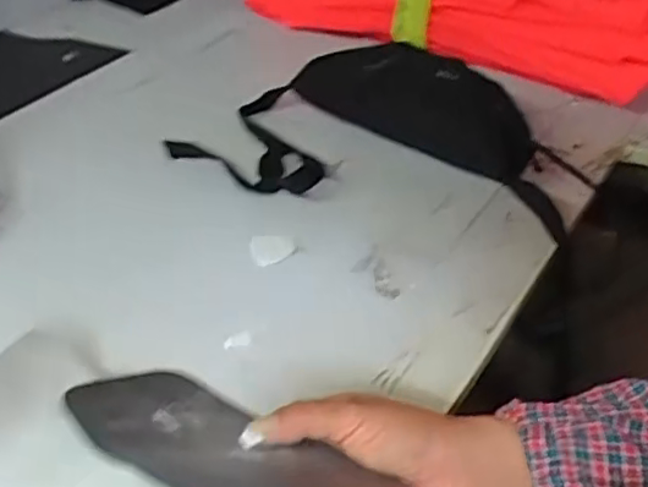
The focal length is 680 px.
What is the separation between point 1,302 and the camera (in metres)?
0.67

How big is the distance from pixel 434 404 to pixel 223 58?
677mm

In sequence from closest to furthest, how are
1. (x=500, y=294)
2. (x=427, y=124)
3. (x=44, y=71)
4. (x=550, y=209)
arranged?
1. (x=500, y=294)
2. (x=550, y=209)
3. (x=427, y=124)
4. (x=44, y=71)

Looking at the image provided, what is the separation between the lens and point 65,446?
0.43 meters

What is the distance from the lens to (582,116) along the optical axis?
72.3 cm

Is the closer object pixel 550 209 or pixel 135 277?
pixel 550 209

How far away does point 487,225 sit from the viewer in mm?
611

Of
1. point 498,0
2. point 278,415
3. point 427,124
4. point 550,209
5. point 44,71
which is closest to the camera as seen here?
point 278,415

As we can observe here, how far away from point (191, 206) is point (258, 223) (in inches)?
3.07

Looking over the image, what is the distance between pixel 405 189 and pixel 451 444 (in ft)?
1.12

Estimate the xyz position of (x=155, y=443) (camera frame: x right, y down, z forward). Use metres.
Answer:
(-0.098, 0.116, 0.395)

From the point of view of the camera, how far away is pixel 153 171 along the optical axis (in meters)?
0.71

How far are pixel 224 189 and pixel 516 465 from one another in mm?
423

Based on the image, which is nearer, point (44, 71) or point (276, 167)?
point (276, 167)

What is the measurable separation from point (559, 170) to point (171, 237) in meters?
0.40

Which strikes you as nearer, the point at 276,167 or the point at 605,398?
the point at 605,398

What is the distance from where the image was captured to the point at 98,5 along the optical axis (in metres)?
1.13

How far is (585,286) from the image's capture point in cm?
60.9

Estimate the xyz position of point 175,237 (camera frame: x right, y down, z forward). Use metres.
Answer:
(-0.157, -0.006, 0.718)

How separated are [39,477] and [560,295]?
433mm

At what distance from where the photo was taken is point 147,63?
102.5cm

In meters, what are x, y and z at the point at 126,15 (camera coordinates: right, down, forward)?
(-0.313, -0.362, 1.078)

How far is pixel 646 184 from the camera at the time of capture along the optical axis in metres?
0.70
